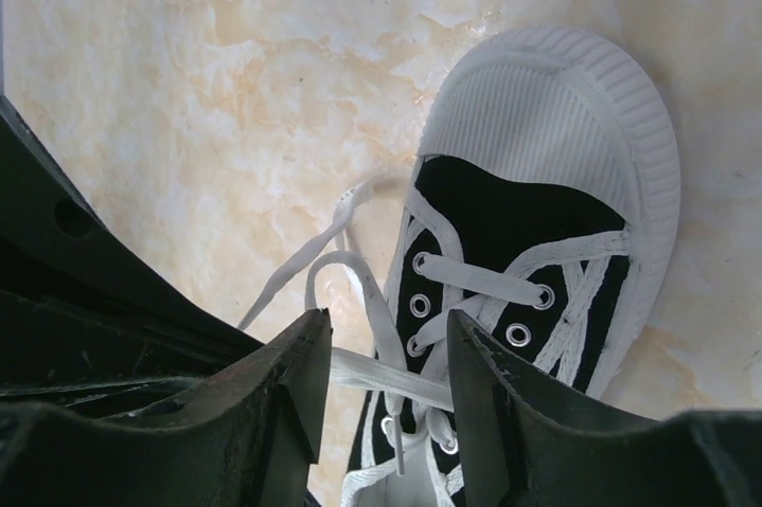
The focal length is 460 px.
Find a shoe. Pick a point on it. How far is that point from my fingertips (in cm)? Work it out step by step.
Where the fingertips would meet: at (385, 319), depth: about 14.9 cm
Shoe: at (538, 225), depth: about 15.0 cm
Ahead = object depth - fingertip depth = 15.0 - 14.9 = 0.1 cm
Right of the fingertips: about 5.0 cm
Down from the fingertips: about -3.0 cm
Straight-line distance = sqrt(ahead^2 + right^2 + down^2) = sqrt(0.1^2 + 5.0^2 + (-3.0)^2) = 5.8 cm
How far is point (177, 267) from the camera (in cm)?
37.0
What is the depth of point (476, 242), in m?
0.160
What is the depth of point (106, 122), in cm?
38.4
